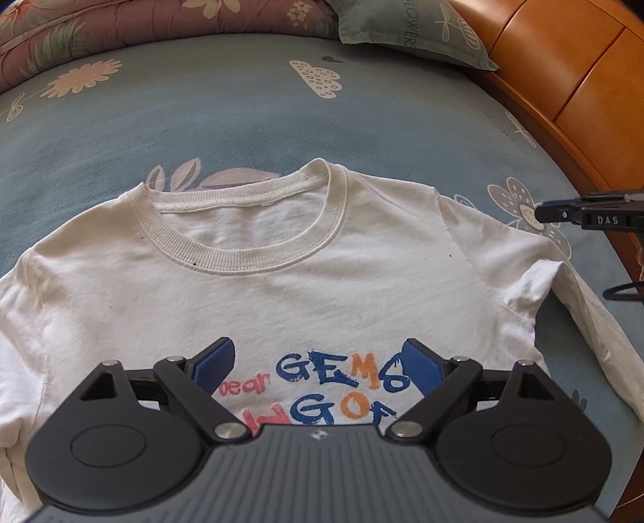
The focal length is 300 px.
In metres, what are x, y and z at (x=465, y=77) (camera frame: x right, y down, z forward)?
(0.396, -0.526, 0.611)

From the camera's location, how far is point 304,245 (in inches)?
8.48

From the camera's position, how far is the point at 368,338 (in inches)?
7.49

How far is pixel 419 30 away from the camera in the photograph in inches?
17.94

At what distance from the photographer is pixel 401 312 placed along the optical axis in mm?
205

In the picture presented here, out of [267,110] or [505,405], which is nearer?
[505,405]

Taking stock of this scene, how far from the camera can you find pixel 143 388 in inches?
3.35

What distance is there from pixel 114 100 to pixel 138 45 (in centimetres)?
27.5

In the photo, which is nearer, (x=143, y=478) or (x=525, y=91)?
(x=143, y=478)

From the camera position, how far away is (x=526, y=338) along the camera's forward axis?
20.8 centimetres

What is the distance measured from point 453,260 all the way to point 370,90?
309 mm

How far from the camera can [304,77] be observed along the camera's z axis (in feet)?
1.215

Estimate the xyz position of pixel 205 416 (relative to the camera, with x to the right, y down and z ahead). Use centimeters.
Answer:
(-2.9, 3.7, 6.6)

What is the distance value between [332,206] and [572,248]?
380mm

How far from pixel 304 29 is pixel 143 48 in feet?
1.110

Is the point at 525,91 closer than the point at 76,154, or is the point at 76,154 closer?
the point at 76,154

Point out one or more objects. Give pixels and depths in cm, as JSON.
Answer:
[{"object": "blue flower-printed bed sheet", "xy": [201, 133], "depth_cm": 25.9}, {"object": "white long-sleeved cotton T-shirt", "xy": [281, 290], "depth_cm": 19.5}]

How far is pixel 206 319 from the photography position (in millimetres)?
175
